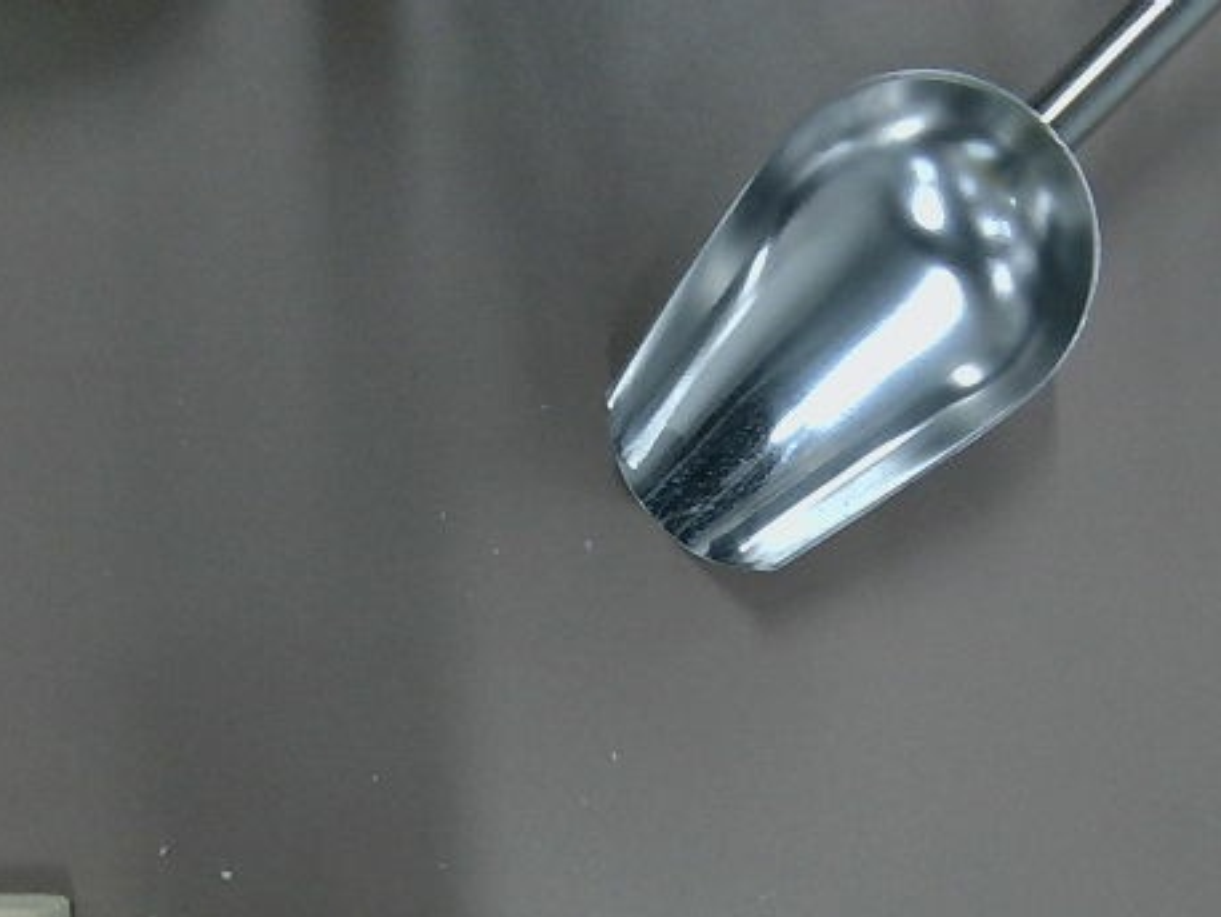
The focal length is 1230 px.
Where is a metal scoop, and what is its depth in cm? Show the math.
Location: (886, 294)
Edge pixels: (778, 150), (1065, 354)
Apparent size = sqrt((1065 - 778)**2 + (354 - 150)**2) = 352 px
True size ~ 9.6 cm
Depth = focal length * true size / apparent size = 1230 * 9.6 / 352 = 33.5 cm
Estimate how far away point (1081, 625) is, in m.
0.374
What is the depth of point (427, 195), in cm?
36.4
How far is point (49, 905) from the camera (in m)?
0.350
